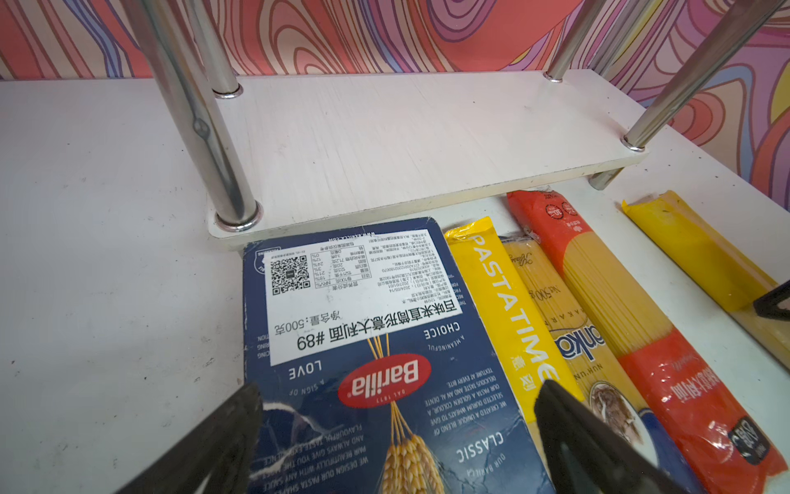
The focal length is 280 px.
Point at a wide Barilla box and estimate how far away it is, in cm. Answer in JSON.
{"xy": [371, 364], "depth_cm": 15.2}
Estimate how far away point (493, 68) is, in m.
0.623
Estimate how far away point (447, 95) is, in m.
0.355
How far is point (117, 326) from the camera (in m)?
0.209
